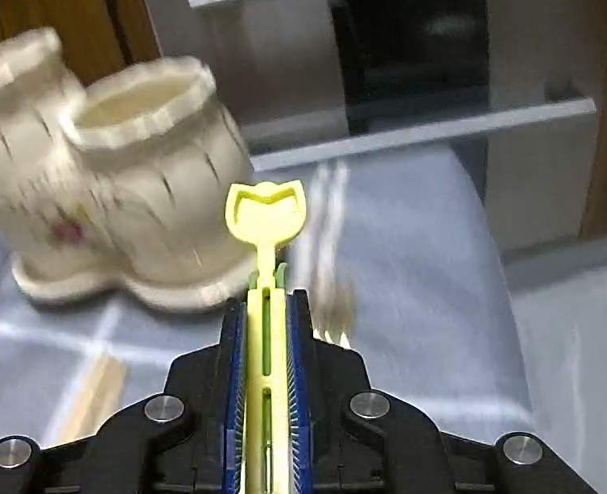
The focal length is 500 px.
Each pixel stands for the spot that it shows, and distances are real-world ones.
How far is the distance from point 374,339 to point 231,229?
0.406 feet

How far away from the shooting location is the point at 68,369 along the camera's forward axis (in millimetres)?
257

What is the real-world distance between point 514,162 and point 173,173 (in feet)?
1.931

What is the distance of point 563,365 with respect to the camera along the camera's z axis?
738 mm

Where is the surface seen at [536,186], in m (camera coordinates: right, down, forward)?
(0.362, -0.085, 0.704)

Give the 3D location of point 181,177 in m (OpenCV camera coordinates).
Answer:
(-0.055, -0.031, 0.218)

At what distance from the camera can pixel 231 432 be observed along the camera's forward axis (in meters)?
0.079

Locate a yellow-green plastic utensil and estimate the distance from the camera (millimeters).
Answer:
(268,255), 142 millimeters

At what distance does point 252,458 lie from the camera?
98mm

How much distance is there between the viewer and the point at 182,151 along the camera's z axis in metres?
0.216

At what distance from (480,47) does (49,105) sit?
513 millimetres

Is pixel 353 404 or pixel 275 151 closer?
pixel 353 404

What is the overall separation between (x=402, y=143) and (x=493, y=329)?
392 mm

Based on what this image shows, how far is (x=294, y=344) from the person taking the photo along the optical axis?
0.337ft

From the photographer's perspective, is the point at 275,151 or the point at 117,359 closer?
the point at 117,359

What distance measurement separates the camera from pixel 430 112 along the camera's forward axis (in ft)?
1.992

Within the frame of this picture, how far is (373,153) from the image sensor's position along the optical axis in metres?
0.591

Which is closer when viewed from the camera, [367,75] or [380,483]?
[380,483]
